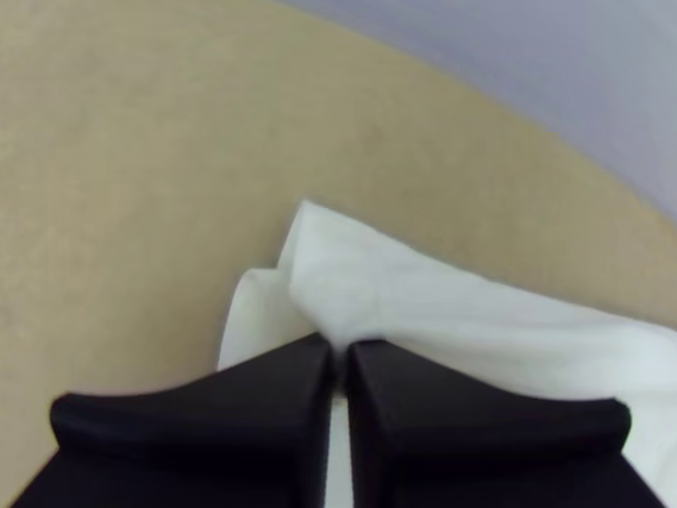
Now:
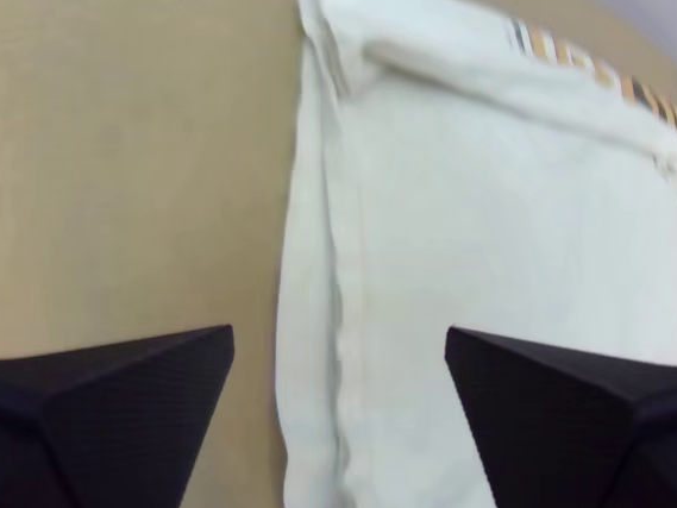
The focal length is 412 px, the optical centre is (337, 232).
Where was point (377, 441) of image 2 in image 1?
out of view
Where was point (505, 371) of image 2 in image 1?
on the gripper
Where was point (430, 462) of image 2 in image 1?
out of view
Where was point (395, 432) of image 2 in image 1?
out of view
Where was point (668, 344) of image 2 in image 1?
out of view
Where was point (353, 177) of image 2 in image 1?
out of view
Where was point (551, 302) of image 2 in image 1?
out of view
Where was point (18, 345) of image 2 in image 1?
out of view
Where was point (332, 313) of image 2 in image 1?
out of view
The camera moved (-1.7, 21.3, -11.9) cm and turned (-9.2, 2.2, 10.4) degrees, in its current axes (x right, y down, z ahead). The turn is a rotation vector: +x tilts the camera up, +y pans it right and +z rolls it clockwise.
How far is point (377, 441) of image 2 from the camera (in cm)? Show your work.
In image 1: out of view, so can't triangulate
Depth by eye: about 20.5 cm
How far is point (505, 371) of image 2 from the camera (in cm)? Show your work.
In image 1: it moves with the camera, so can't triangulate
Depth by eye: about 7.9 cm
